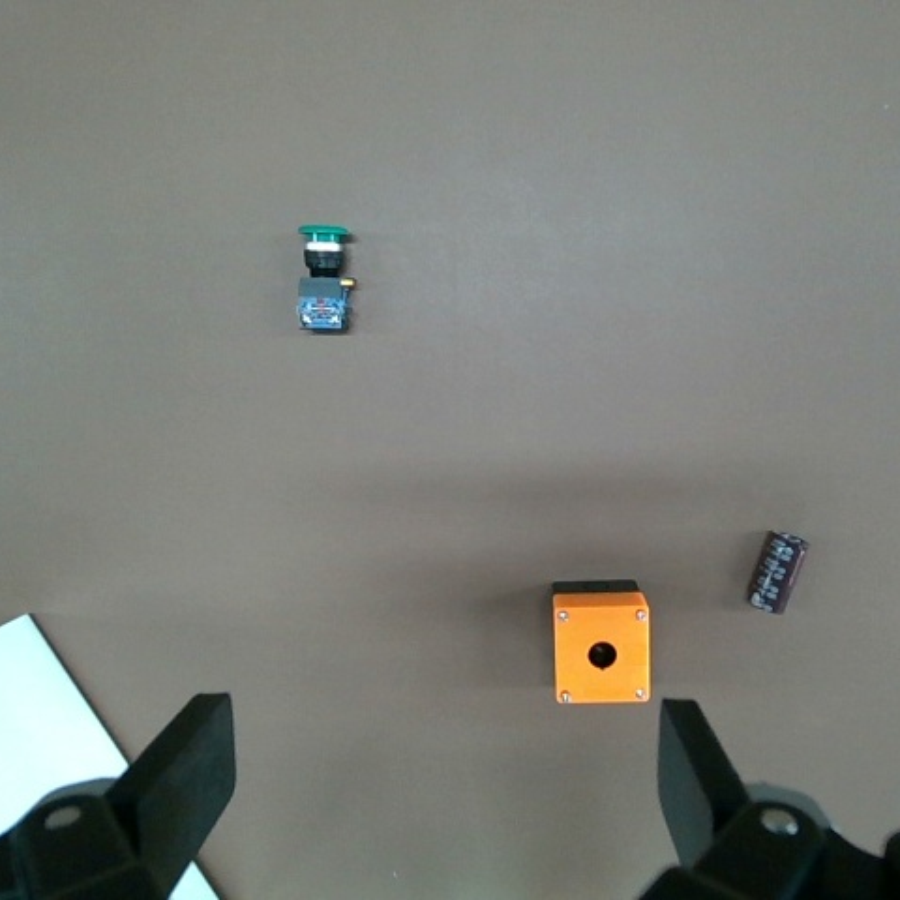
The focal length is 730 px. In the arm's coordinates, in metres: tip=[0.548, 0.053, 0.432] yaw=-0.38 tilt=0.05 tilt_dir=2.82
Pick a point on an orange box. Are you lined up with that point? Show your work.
Orange box: pixel (602, 617)
Spot straight below the gripper: (509, 462)
Gap right in the picture ≈ 0.071 m
Gap up in the picture ≈ -0.111 m
Picture right, in the arm's axes = (cos(yaw), sin(yaw)) = (cos(-0.38), sin(-0.38)) = (0.929, -0.371)
Picture up, in the arm's axes = (-sin(yaw), cos(yaw)) = (0.371, 0.929)
Move = gap right * picture right + gap up * picture up = 0.071 * (0.929, -0.371) + (-0.111) * (0.371, 0.929) = (0.025, -0.129) m
Goal = tip + move = (0.548, 0.053) + (0.025, -0.129) = (0.573, -0.076) m
Length of the move = sqrt(0.025^2 + (-0.129)^2) = 0.131 m
Lined up (within 0.02 m)? 0.131 >= 0.02, so no
